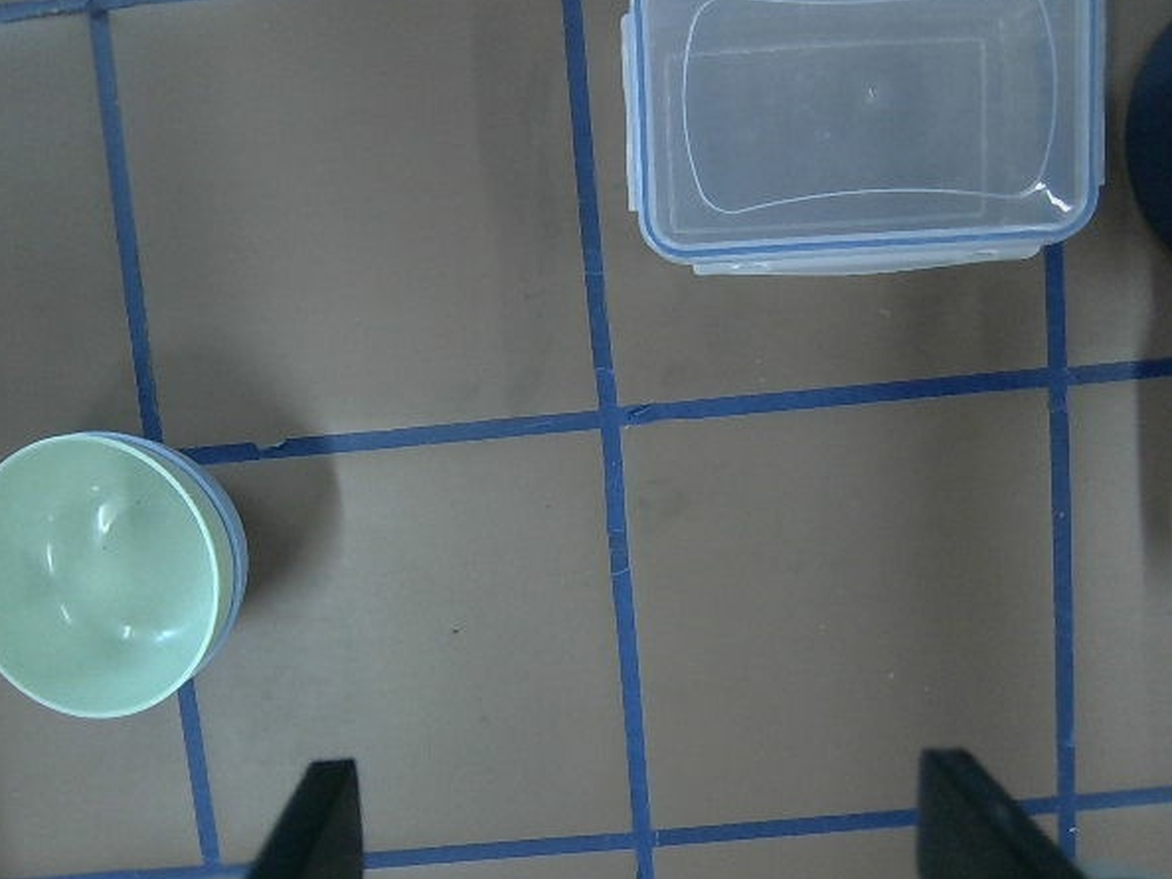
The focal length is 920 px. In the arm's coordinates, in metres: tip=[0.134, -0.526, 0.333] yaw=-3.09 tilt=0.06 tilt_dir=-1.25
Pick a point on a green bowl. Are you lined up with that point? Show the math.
Green bowl: pixel (97, 591)
Where the gripper would land: (600, 519)
Offset right in the image ≈ -0.270 m
Offset up in the image ≈ -0.031 m
Image right, in the arm's axes = (cos(yaw), sin(yaw)) = (cos(-3.09), sin(-3.09)) = (-0.999, -0.052)
Image up, in the arm's axes = (-sin(yaw), cos(yaw)) = (0.052, -0.999)
Move = offset right × image right + offset up × image up = -0.270 × (-0.999, -0.052) + (-0.031) × (0.052, -0.999) = (0.268, 0.045) m
Goal = tip + move = (0.134, -0.526) + (0.268, 0.045) = (0.402, -0.481) m
Distance to move = √(0.268² + 0.045²) = 0.272 m
Lined up (within 0.02 m)? 0.272 ≥ 0.02, so no
